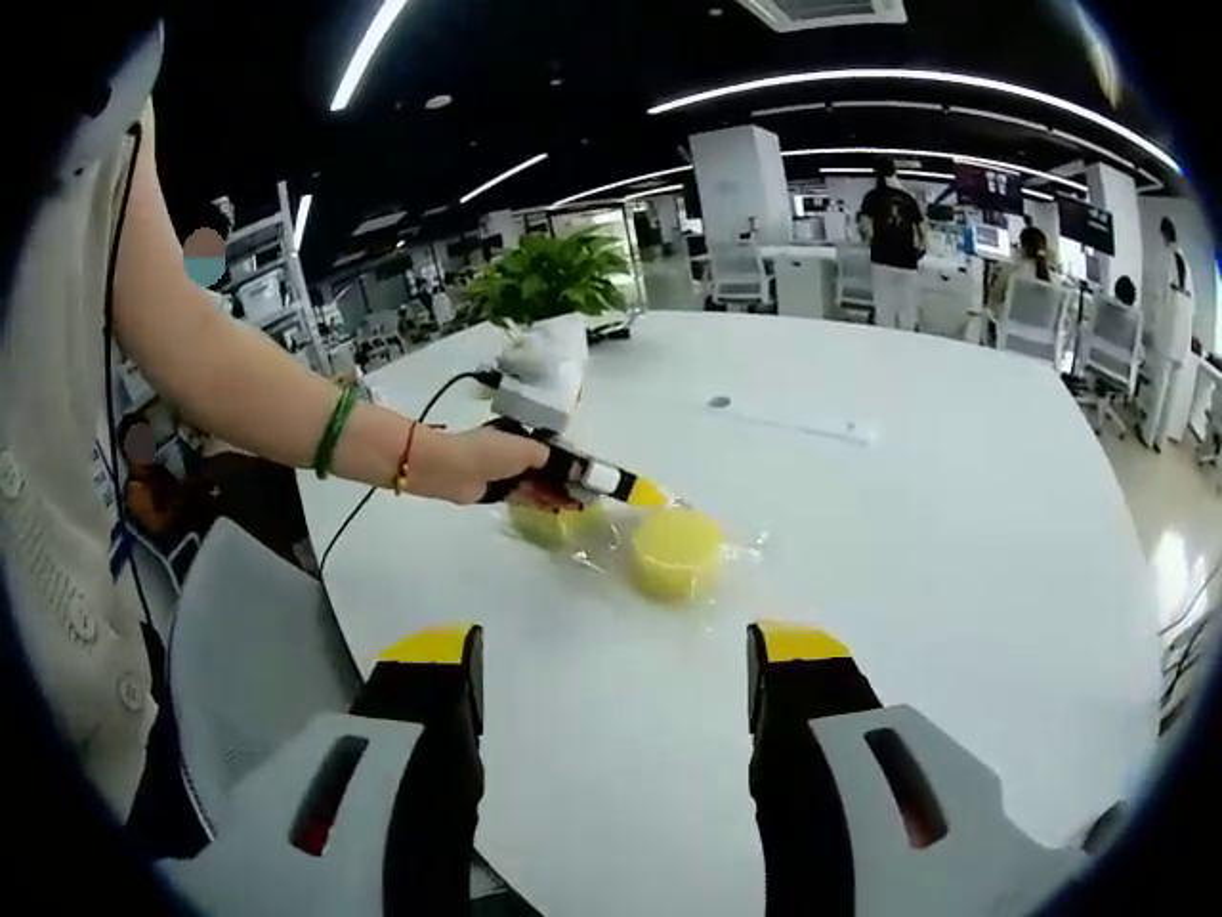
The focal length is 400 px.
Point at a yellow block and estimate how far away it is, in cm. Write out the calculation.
Location: (673, 547)
Edge pixels: (632, 553), (720, 553)
Span in pixels = 720 − 632 = 88 px
Physical span ≈ 7.3 cm
Distance = focal length × physical span ÷ span in pixels = 400 × 7.3 ÷ 88 = 33.2 cm
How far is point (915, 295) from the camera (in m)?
1.97
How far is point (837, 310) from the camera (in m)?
2.67
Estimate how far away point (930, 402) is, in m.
0.49
